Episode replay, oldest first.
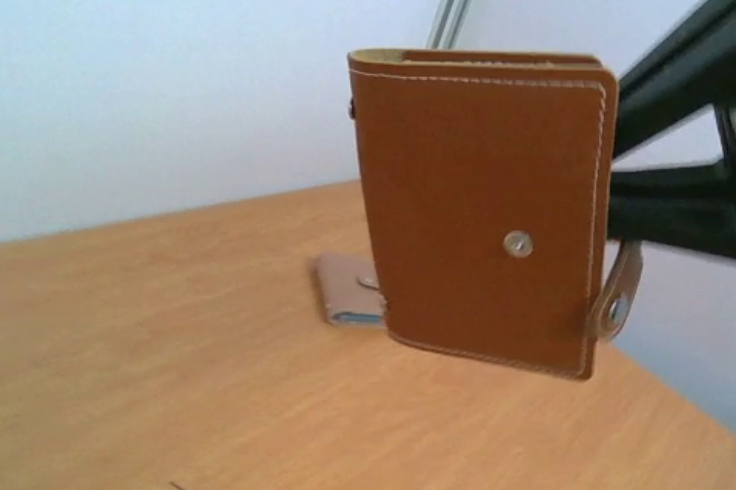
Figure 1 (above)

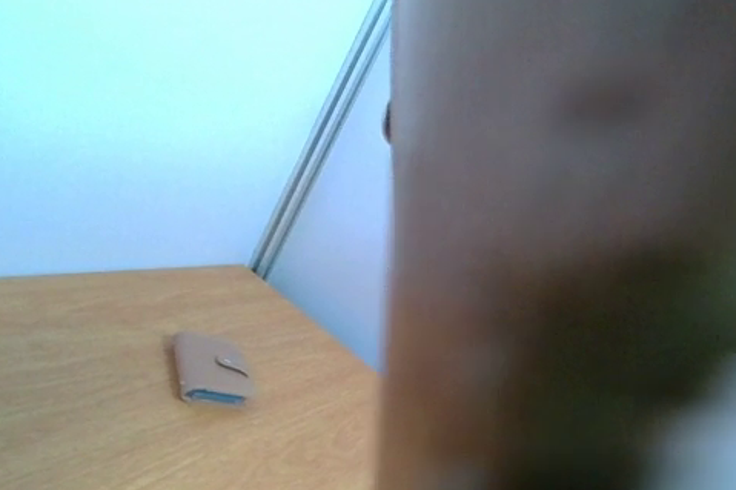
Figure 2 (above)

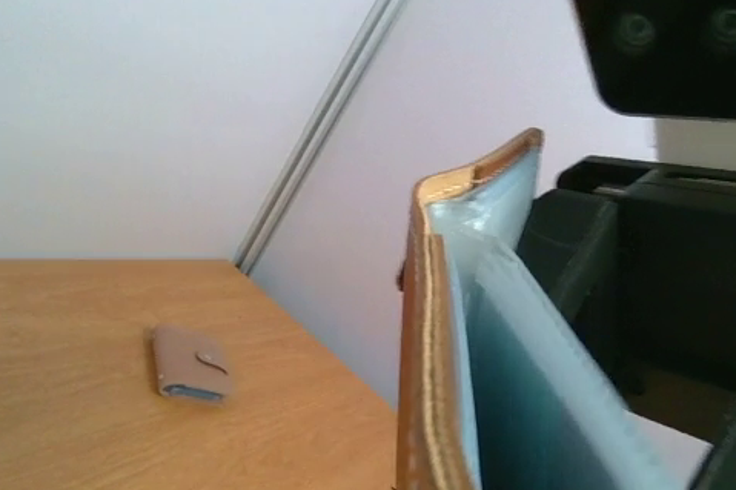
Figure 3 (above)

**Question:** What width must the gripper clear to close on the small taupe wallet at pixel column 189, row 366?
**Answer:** Around 8 cm

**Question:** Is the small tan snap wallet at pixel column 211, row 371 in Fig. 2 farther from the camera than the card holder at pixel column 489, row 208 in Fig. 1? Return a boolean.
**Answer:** True

